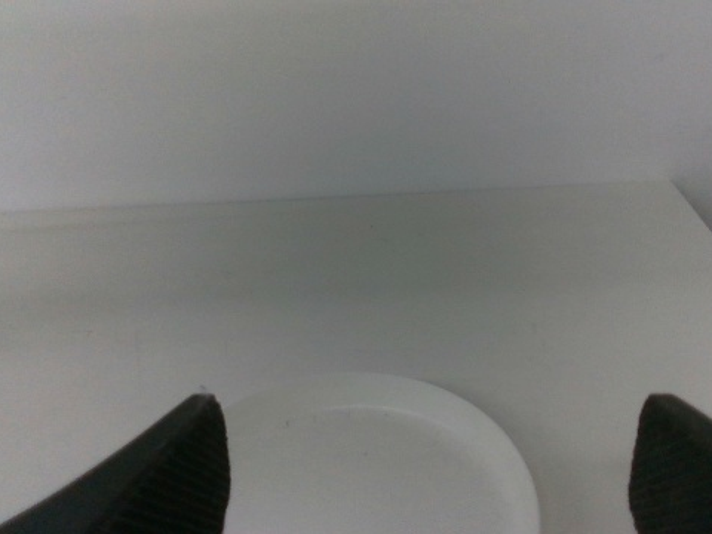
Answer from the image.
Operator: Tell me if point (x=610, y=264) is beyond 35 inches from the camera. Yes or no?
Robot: No.
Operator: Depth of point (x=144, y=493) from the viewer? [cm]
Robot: The camera is 8.7 centimetres from point (x=144, y=493).
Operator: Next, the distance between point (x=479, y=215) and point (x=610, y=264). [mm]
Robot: 133 millimetres
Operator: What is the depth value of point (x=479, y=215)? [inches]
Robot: Looks like 23.5 inches.
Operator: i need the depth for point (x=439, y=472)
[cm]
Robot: 33.2 centimetres from the camera.
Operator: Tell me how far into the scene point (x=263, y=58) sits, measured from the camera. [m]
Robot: 0.594 metres.
